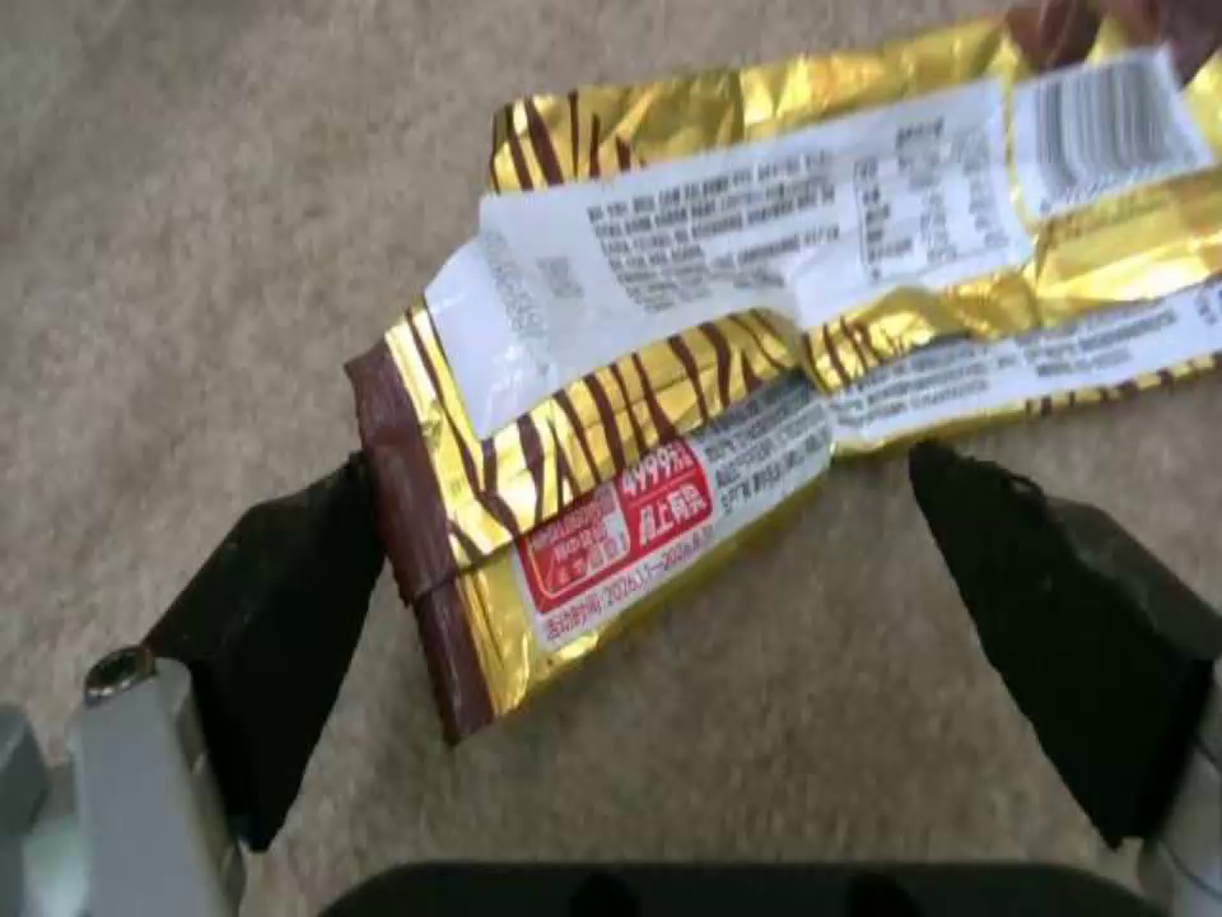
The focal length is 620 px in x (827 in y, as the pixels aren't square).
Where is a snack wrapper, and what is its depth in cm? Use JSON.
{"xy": [528, 613], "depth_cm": 10.3}
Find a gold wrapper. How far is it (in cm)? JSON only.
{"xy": [1143, 243], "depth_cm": 13.1}
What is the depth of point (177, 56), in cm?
19.2
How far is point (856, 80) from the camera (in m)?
0.134
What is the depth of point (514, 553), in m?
0.104
